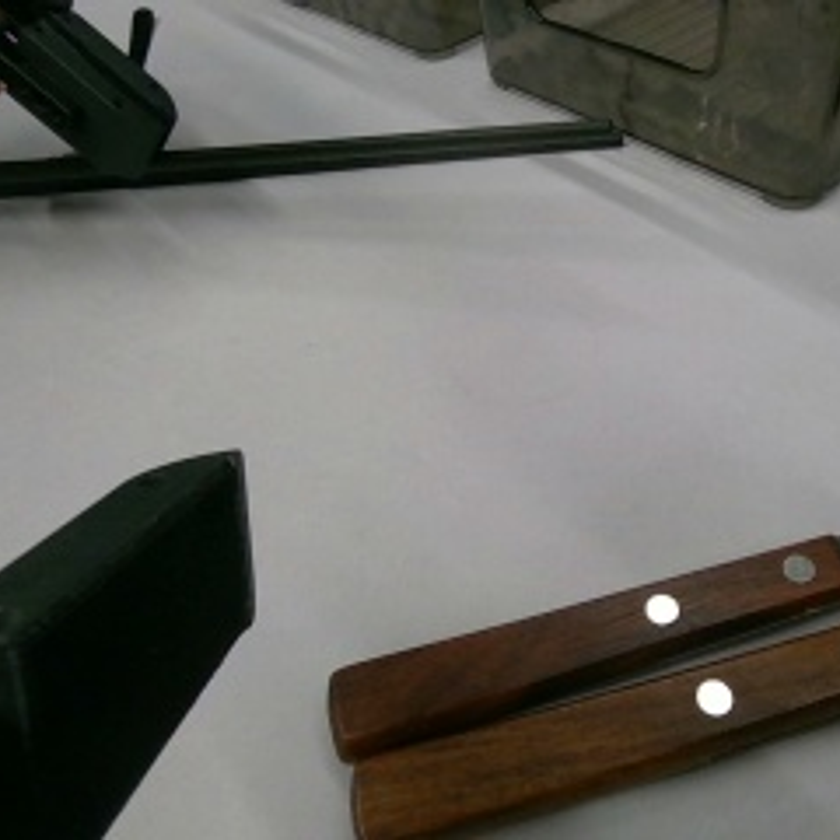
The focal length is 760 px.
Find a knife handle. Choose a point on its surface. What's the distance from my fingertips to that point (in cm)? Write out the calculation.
Where the fingertips would meet: pixel (594, 464), depth ≈ 11.2 cm
Knife handle: pixel (435, 691), depth ≈ 12.9 cm
Ahead = object depth - fingertip depth = 12.9 - 11.2 = 1.7 cm
Right of the fingertips ≈ -2.6 cm
Down from the fingertips ≈ 4.0 cm
Total distance = sqrt(ahead^2 + right^2 + down^2) = sqrt(1.7^2 + (-2.6)^2 + 4.0^2) = 5.1 cm
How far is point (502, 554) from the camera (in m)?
0.16
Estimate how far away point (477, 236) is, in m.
0.23
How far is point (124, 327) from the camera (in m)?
0.22
